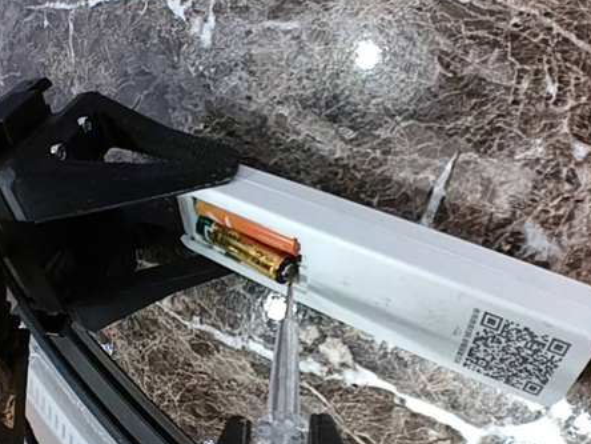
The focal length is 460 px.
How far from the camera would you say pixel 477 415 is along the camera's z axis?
0.463ft

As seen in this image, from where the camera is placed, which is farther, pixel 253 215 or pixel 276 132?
pixel 276 132

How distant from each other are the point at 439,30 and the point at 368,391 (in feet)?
0.43

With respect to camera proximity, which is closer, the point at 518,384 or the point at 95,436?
the point at 518,384

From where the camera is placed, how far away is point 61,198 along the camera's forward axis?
136mm

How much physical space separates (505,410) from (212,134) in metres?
0.16

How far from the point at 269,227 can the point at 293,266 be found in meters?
0.01

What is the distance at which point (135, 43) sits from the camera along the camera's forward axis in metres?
0.22

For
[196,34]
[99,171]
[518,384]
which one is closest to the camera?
[518,384]

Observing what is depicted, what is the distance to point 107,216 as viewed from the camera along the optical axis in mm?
186

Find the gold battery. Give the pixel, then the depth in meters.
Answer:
(250,252), 0.153 meters

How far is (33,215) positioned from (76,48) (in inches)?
6.77

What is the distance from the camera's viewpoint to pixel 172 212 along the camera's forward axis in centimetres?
17.5

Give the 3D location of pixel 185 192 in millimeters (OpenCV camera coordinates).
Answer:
(-37, -10, 149)

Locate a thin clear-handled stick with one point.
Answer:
[282,375]

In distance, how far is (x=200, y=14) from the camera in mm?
196

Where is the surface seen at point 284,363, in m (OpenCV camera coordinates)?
(-0.003, 0.036, 0.114)

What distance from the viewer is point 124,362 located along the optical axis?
246 mm

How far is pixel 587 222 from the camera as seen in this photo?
120 mm
